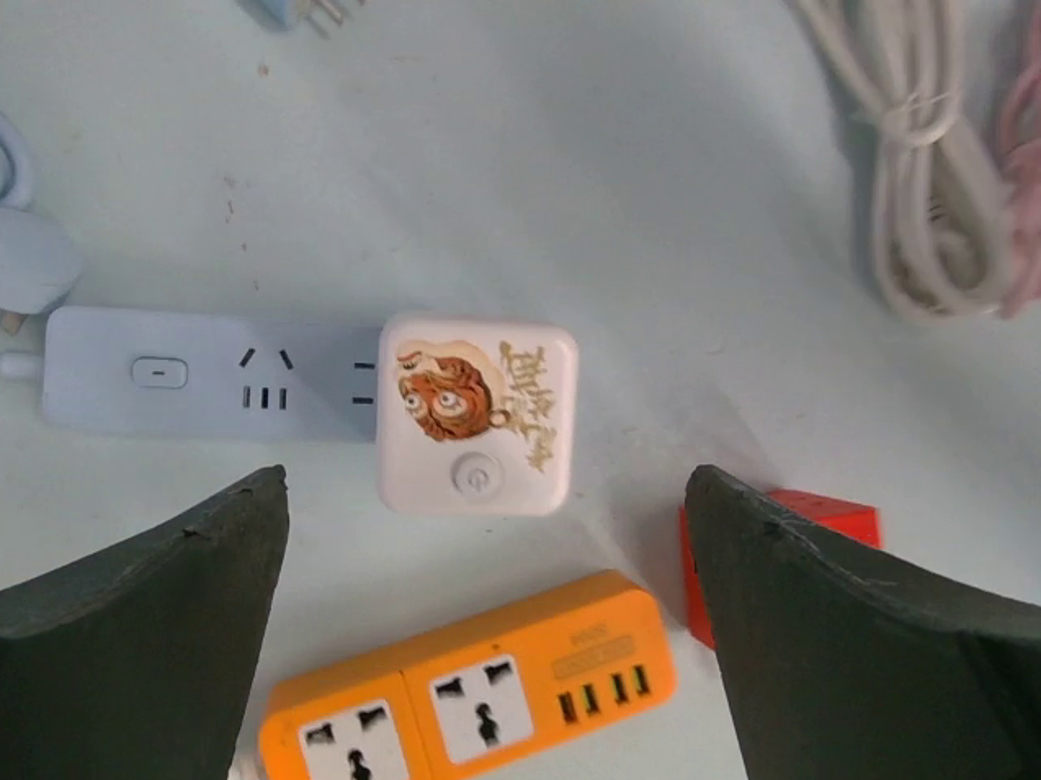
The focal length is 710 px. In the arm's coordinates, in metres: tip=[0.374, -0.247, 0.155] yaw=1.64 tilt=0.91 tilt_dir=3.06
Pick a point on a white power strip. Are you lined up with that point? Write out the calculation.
White power strip: at (154, 372)
Going straight down, the gripper lands at: (454, 465)
Gap right in the picture ≈ -0.098 m
Gap up in the picture ≈ 0.031 m
Picture right, in the arm's axes = (cos(yaw), sin(yaw)) = (cos(1.64), sin(1.64)) = (-0.069, 0.998)
Picture up, in the arm's axes = (-sin(yaw), cos(yaw)) = (-0.998, -0.069)
Move = gap right × picture right + gap up × picture up = -0.098 × (-0.069, 0.998) + 0.031 × (-0.998, -0.069) = (-0.024, -0.100) m
Goal = tip + move = (0.374, -0.247) + (-0.024, -0.100) = (0.350, -0.347) m
Distance to move = √((-0.024)² + (-0.100)²) = 0.103 m
Lined up (within 0.02 m)? 0.103 ≥ 0.02, so no
